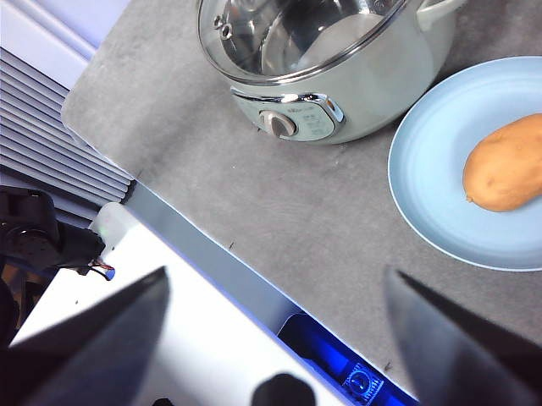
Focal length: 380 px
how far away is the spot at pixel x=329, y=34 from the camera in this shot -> Depth: 0.484 m.
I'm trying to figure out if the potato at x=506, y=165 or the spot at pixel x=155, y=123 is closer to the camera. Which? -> Should be the potato at x=506, y=165.
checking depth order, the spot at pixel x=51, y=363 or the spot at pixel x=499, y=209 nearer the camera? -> Going with the spot at pixel x=51, y=363.
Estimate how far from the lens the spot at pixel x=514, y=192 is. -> It's roughly 0.302 m from the lens.
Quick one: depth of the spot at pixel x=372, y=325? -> Maybe 0.360 m.
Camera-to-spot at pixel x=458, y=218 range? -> Estimated at 0.351 m.
